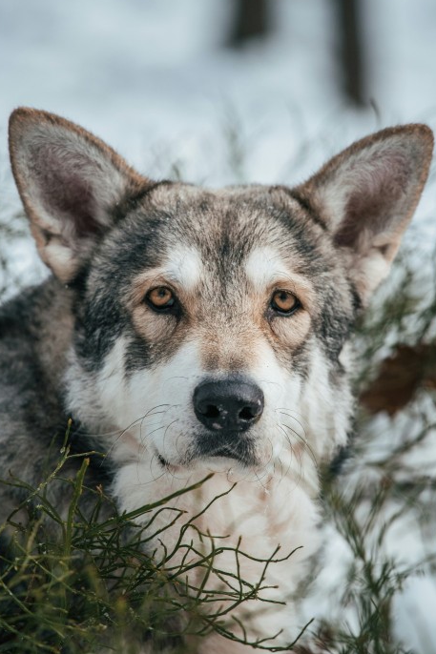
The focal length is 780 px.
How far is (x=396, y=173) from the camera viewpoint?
3489 millimetres

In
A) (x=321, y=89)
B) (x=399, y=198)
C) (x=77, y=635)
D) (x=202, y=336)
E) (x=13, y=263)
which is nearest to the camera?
(x=77, y=635)

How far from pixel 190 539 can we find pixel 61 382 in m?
0.84

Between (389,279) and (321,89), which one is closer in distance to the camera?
(389,279)

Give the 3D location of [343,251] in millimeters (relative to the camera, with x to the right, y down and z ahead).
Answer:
(582, -350, 3611)

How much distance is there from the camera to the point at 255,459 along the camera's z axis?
2.82m

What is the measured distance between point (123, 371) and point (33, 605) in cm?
95

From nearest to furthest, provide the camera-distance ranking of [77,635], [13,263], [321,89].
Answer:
[77,635] < [13,263] < [321,89]

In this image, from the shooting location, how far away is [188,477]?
301cm

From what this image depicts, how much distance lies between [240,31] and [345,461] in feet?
36.9

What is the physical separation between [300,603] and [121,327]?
4.96ft

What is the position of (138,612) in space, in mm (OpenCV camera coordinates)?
(-252, 910, 2485)

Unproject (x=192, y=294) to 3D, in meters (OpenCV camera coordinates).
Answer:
(-0.10, -0.13, 3.08)

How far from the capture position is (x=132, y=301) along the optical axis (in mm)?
3176

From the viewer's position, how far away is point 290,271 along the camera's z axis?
3226mm

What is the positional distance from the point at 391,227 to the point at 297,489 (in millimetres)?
1275

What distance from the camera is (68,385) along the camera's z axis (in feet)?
10.5

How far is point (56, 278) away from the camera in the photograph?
3549mm

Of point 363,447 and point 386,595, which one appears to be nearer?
point 386,595

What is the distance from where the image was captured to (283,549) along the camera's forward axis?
10.5 ft

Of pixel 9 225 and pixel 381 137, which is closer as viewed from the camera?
pixel 381 137

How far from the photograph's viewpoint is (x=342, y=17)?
1230 centimetres

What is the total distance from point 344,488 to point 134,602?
2065 millimetres
